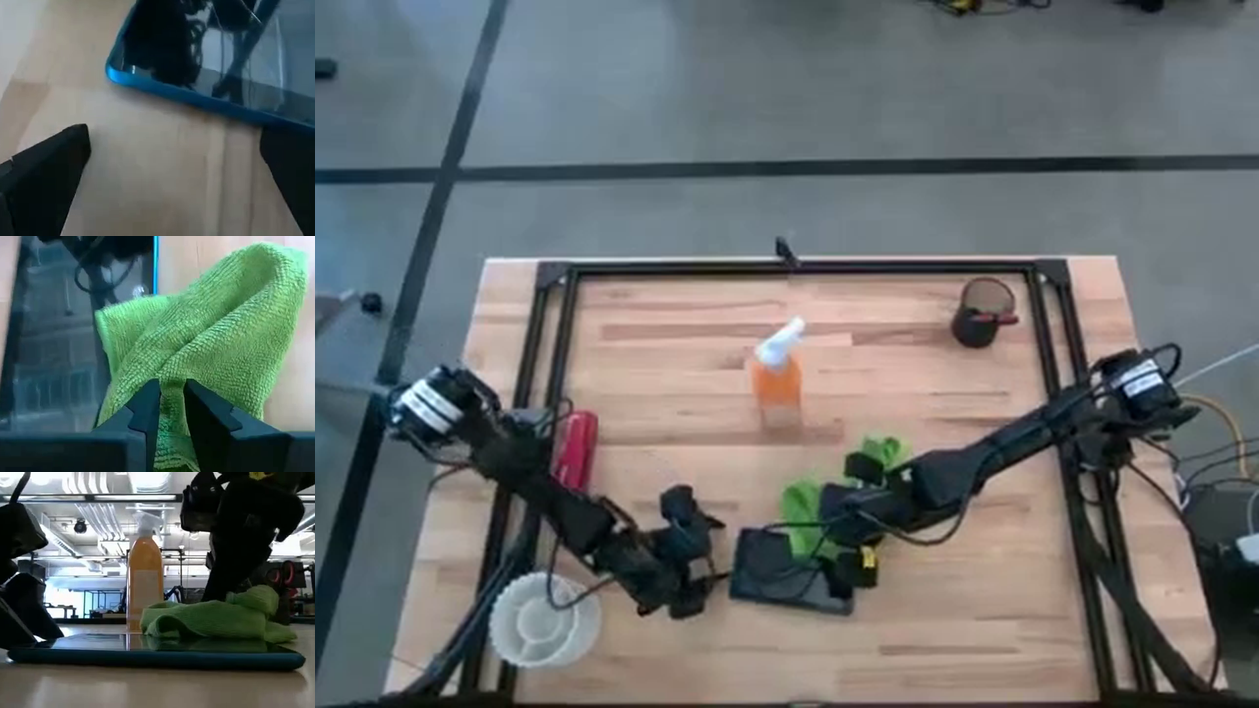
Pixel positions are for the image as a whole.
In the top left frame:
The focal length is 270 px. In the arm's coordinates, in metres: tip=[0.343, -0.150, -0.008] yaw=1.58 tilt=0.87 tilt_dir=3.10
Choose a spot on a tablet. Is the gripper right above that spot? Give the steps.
Tablet: pixel (274, 28)
Spot straight below the gripper: (176, 136)
Gap right in the image ≈ 0.045 m
Gap up in the image ≈ 0.047 m
Image right, in the arm's axes = (cos(yaw), sin(yaw)) = (cos(1.58), sin(1.58)) = (-0.009, 1.000)
Image up, in the arm's axes = (-sin(yaw), cos(yaw)) = (-1.000, -0.009)
Move = gap right × image right + gap up × image up = 0.045 × (-0.009, 1.000) + 0.047 × (-1.000, -0.009) = (-0.047, 0.045) m
New position = tip + move = (0.343, -0.150) + (-0.047, 0.045) = (0.296, -0.105) m
Distance to move = √((-0.047)² + 0.045²) = 0.065 m
Lined up (within 0.02 m)? 0.065 ≥ 0.02, so no
